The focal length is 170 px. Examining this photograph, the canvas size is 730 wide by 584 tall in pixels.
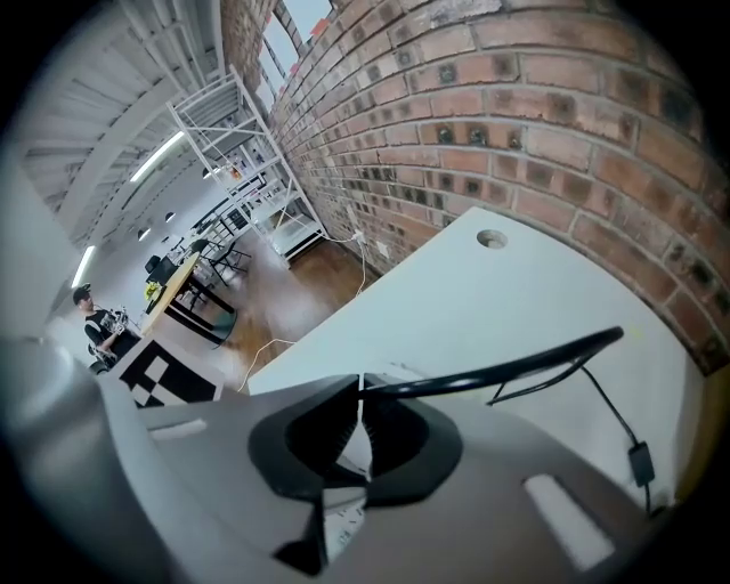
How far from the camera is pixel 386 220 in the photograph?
0.734 meters

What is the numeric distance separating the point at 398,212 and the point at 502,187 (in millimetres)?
399

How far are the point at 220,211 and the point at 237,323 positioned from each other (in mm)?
3352

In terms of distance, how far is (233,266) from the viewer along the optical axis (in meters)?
2.429

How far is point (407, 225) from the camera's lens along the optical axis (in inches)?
24.76

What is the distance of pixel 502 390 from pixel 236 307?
2389mm

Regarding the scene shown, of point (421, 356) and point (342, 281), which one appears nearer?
point (421, 356)

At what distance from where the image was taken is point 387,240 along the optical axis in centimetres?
84.8

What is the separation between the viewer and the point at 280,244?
1.951m

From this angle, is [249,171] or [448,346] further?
[249,171]

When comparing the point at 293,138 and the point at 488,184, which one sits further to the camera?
the point at 293,138

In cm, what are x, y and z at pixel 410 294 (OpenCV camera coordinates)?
(7.2, 0.7, 26.3)

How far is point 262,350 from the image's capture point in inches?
50.86

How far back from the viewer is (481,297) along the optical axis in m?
0.219

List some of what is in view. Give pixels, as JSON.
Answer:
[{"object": "black cord", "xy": [512, 366]}, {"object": "small inline switch", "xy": [639, 463]}, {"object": "brick wall", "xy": [512, 103]}]

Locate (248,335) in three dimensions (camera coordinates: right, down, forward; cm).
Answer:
(-111.6, 43.8, 146.1)

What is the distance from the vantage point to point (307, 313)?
4.535ft

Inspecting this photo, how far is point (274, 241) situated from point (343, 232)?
1.216 meters
